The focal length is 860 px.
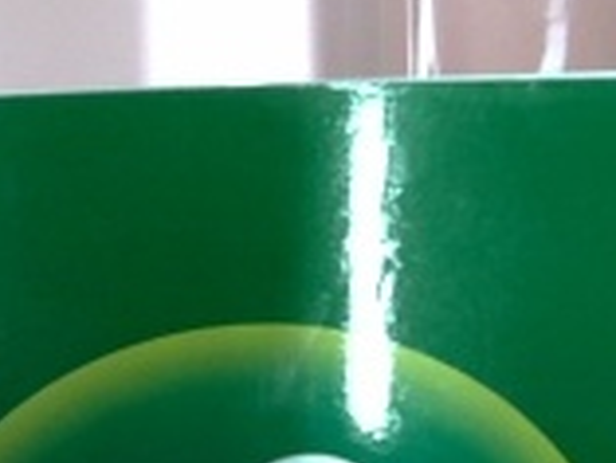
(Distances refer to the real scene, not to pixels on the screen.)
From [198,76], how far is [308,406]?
186 mm

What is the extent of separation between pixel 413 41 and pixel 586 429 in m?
0.199

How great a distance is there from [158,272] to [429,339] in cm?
2.2

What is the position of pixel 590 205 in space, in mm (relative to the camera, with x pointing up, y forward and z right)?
(2, 71, 21)

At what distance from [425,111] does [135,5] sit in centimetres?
18.8

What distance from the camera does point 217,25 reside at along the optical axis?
24.4 cm

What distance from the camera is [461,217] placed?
69mm

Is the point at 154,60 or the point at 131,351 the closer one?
the point at 131,351

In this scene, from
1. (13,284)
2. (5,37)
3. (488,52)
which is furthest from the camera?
(488,52)

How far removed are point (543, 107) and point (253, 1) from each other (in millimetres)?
189

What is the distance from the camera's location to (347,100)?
6.7cm

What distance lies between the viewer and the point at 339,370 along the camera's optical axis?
6.8 centimetres

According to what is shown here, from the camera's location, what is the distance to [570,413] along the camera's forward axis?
72mm

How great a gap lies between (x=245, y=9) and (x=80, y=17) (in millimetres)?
46

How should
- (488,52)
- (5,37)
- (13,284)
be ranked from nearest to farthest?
(13,284), (5,37), (488,52)

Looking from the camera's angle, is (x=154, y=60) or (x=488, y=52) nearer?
(x=154, y=60)

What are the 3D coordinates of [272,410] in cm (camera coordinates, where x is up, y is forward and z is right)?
(-1.4, 6.7, -0.3)

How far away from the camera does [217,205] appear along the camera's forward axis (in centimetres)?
6.5

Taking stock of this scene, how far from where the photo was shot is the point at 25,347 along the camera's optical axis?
0.063 metres

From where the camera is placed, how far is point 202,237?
65mm

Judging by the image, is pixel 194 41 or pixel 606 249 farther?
pixel 194 41

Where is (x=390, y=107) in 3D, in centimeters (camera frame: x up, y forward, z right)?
(0.9, 6.7, 0.6)

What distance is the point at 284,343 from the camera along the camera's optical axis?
2.63 inches
